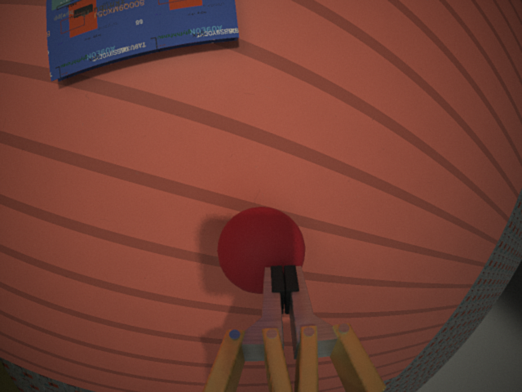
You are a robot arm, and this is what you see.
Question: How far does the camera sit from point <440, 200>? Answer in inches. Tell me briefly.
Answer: From where the picture was taken, point <440, 200> is about 9.3 inches away.

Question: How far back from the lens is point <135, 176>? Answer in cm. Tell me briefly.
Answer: The camera sees point <135, 176> at a depth of 15.3 centimetres.

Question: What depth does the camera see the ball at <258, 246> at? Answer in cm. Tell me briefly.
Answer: In camera coordinates, the ball at <258, 246> has a depth of 13.6 centimetres.

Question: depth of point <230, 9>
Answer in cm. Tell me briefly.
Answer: Measured from the camera, point <230, 9> is 12.0 centimetres away.

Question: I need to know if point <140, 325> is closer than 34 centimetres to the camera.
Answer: yes

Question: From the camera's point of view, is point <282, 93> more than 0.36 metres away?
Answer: no

